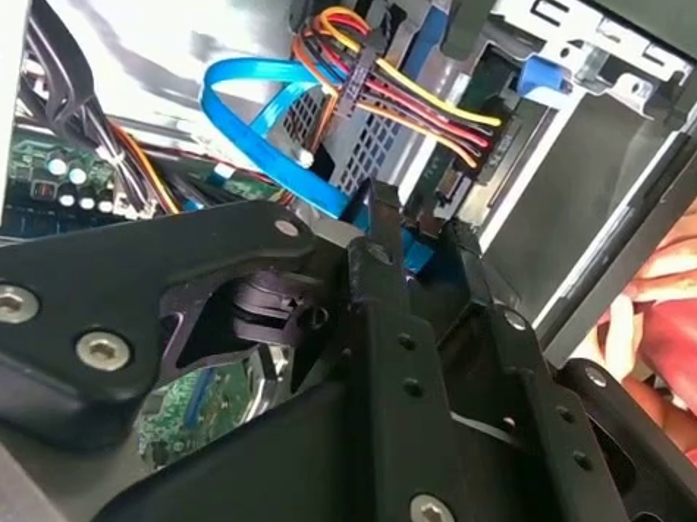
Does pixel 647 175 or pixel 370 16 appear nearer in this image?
pixel 647 175

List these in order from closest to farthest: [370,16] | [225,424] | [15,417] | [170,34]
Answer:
[15,417], [370,16], [170,34], [225,424]

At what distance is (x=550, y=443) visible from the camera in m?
0.082

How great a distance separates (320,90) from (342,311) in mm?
172

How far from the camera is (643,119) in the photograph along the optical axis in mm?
218

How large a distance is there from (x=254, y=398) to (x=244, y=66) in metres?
0.213

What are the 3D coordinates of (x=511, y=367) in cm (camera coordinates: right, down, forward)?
(3.0, 1.9, 10.4)

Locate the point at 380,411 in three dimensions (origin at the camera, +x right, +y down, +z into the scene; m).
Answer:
(0.004, 0.019, 0.074)

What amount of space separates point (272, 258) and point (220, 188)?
0.180 m

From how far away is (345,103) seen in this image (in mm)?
174

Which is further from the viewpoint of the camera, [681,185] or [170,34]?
[170,34]

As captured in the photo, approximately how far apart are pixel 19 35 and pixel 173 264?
71 mm

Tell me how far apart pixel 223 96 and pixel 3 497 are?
0.891 ft

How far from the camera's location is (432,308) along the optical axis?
138 mm

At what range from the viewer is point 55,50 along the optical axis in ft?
0.517

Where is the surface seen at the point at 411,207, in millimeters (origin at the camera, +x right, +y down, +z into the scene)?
(22, -19, 205)

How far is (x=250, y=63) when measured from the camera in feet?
0.592

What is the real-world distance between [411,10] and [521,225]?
0.384ft

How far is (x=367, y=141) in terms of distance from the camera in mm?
227

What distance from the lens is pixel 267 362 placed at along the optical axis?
344 mm

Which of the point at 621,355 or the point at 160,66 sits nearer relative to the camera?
the point at 160,66

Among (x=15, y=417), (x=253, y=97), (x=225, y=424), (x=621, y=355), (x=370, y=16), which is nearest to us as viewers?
(x=15, y=417)

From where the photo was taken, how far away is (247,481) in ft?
0.215
